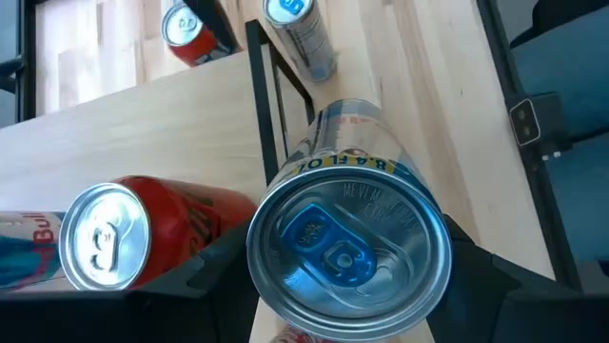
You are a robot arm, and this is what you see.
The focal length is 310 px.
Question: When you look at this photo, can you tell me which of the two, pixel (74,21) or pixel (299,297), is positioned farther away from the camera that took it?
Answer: Pixel (74,21).

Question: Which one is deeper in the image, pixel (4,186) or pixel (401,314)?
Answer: pixel (4,186)

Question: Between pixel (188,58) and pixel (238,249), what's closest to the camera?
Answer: Pixel (238,249) is the nearer one.

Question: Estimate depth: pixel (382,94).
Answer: The depth is 391 mm.

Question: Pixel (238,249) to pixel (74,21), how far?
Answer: Roughly 680 mm.

